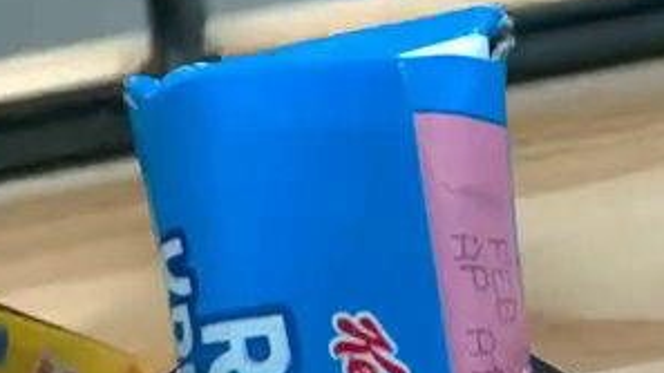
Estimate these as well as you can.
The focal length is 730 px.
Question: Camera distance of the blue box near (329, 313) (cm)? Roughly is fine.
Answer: 6 centimeters

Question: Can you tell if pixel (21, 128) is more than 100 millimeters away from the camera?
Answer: yes

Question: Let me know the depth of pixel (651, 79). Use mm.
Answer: 245 millimeters

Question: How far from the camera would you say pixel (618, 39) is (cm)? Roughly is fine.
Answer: 23 centimeters

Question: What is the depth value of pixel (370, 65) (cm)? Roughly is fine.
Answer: 6 centimeters

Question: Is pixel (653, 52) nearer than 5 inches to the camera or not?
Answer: no

